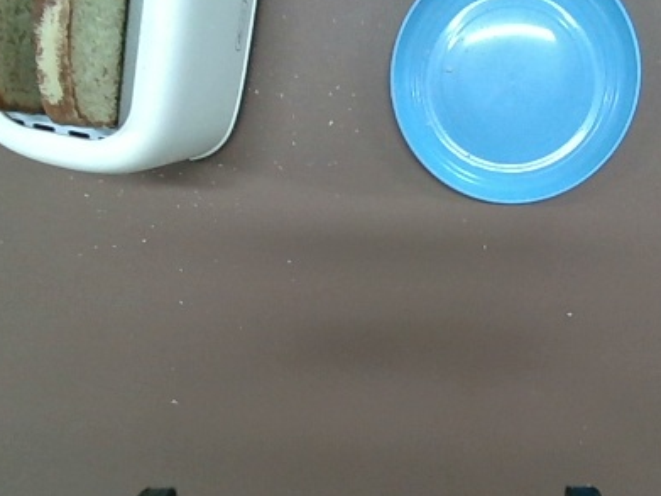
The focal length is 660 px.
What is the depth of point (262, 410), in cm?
62.2
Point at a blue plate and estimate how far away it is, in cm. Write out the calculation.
Position in the image: (516, 66)
Edges: (391, 75), (639, 75)
Size in pixels = 639 - 391 = 248 px
Real size ≈ 19.7 cm
Distance from the camera = focal length * real size / size in pixels = 660 * 19.7 / 248 = 52.4 cm
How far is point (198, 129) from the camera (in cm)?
46.6
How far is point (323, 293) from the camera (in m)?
0.592
